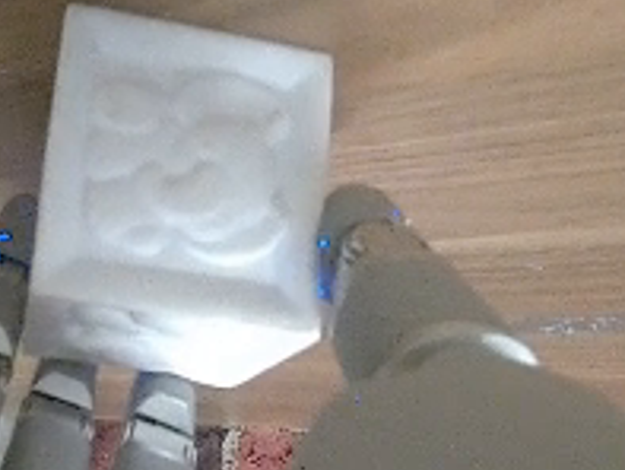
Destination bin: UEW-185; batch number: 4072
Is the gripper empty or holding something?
The gripper's fingers are around a blocky object.
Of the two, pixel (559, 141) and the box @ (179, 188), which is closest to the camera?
box @ (179, 188)
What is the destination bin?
UEW-185
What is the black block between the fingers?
It's white, not black, with a raised design.
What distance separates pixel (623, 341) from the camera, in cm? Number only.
32.2
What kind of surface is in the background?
It is a brown surface with a wood grain.
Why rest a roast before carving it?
Resting helps the meat hold on to its juices when it is cut.
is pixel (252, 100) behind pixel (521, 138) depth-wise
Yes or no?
No
